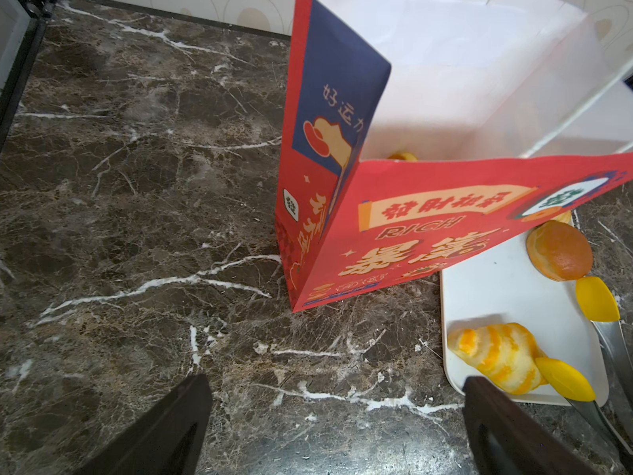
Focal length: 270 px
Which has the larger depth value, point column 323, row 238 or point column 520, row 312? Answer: point column 520, row 312
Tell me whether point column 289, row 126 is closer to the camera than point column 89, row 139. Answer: yes
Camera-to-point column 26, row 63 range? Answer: 0.384m
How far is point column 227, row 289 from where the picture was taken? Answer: 0.329m
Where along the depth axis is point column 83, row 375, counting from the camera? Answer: 0.284m
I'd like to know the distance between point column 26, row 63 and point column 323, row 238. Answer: 0.506m
